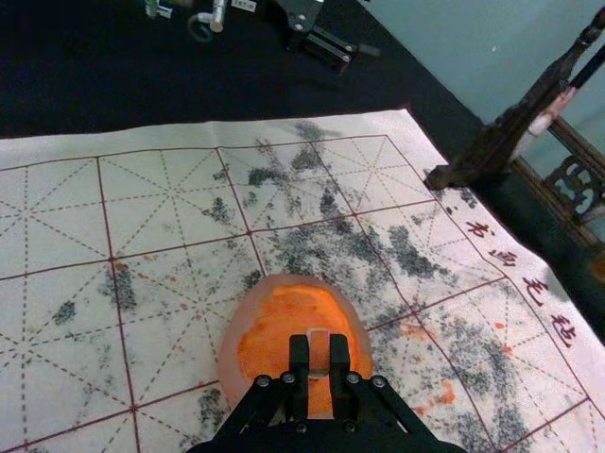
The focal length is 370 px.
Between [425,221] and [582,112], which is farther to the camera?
[582,112]

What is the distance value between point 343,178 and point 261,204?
0.091m

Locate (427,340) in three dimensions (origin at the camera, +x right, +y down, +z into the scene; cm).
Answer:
(9.2, 8.2, 26.7)

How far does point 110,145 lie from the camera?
31.5 centimetres

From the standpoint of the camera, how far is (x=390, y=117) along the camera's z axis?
1.467 feet

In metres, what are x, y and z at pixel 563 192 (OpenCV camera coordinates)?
(0.221, -0.028, 0.309)

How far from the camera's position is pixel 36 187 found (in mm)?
274

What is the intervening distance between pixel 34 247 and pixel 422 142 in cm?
38.2

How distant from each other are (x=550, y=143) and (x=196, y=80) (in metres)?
0.385

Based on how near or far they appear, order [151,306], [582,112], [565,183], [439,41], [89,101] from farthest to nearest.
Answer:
1. [439,41]
2. [582,112]
3. [89,101]
4. [565,183]
5. [151,306]

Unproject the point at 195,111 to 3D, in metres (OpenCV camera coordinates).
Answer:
(-0.104, -0.114, 0.369)

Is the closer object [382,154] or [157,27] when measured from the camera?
[382,154]

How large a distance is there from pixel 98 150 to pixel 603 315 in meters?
0.453

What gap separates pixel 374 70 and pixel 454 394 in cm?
42.5

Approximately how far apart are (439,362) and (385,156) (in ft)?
0.726

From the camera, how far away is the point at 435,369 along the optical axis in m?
0.253

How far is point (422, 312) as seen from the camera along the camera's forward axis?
0.281 metres

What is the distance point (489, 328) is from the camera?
11.04 inches

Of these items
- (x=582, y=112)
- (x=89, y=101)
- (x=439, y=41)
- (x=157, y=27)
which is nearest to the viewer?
(x=89, y=101)

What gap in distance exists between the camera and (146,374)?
215mm

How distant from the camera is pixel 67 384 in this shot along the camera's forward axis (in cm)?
20.2

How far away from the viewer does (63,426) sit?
0.191 metres

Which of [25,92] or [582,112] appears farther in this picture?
[582,112]
